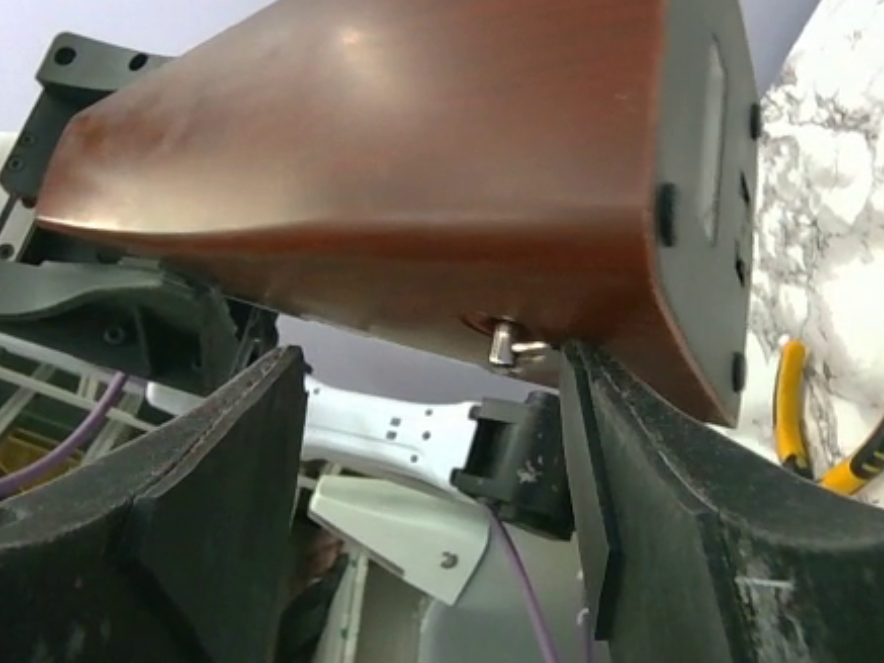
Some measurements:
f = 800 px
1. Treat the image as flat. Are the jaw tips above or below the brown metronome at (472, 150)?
Below.
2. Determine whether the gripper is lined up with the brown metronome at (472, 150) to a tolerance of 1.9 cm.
No.
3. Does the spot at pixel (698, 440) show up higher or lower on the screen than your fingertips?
Lower.
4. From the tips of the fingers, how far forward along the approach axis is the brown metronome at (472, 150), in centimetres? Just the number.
1.4
